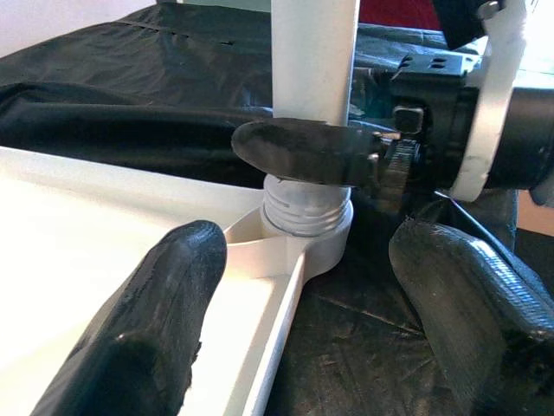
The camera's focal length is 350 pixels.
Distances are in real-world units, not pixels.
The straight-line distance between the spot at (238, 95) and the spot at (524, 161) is 10.7 in.
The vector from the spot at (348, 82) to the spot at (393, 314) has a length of 4.6 in.
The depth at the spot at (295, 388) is 6.1 in.
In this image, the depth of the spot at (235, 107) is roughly 13.2 in.
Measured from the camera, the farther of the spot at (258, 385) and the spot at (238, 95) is the spot at (238, 95).
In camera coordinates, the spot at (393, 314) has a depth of 7.1 in.
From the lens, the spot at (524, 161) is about 5.3 in away.
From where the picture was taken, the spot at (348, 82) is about 5.8 in away.
